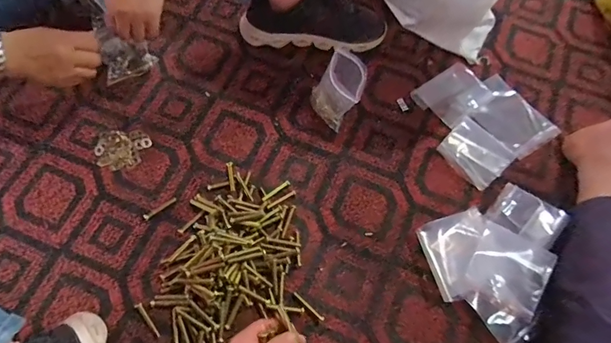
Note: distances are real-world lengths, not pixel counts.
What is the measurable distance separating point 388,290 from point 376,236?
0.079 meters

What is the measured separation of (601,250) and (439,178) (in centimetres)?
22.9

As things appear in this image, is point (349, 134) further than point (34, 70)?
Yes

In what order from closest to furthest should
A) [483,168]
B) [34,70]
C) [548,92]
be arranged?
[34,70] → [483,168] → [548,92]

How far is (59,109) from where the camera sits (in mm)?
631

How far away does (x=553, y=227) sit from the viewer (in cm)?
60.2

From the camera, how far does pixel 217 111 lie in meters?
0.660

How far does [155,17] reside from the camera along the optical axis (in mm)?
544

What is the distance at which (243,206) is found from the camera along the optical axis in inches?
23.15

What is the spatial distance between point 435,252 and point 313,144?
248 millimetres

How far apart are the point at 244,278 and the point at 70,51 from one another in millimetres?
387

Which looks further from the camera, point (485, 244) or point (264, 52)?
point (264, 52)

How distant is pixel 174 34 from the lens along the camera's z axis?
0.718 meters

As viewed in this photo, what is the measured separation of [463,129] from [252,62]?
14.98 inches

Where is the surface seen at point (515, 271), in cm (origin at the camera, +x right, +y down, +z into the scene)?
(28.8, 13.9, 57.0)

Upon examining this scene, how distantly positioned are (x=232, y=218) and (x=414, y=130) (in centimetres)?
34.2

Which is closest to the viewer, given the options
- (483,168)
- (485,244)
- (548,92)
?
(485,244)

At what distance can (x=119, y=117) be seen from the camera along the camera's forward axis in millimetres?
632

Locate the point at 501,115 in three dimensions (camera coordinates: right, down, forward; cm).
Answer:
(33.3, -9.6, 71.3)

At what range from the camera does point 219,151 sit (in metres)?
0.629

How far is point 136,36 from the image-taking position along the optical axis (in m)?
0.545

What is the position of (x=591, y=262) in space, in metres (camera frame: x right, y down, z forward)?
(0.383, 0.124, 0.566)

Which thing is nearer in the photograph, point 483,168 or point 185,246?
point 185,246
